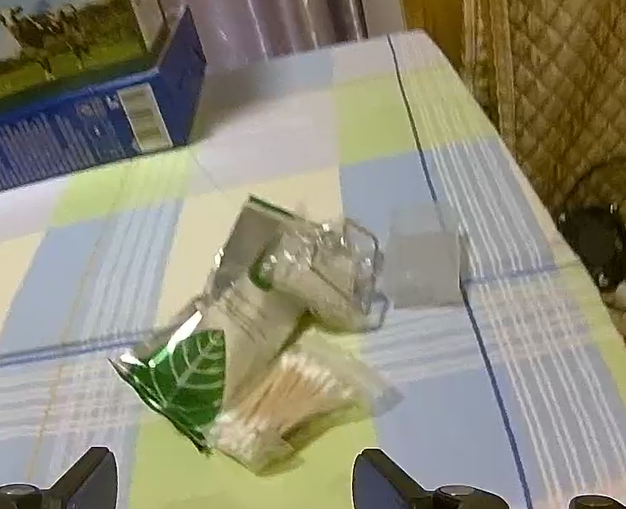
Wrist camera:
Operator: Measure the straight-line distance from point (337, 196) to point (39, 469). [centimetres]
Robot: 32.1 centimetres
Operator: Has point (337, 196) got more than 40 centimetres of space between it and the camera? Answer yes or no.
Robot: yes
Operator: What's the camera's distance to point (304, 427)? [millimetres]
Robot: 362 millimetres
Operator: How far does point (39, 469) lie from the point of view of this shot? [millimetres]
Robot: 366 millimetres
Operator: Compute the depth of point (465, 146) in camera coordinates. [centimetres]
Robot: 55.7 centimetres
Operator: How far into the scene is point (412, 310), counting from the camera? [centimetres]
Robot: 42.2 centimetres
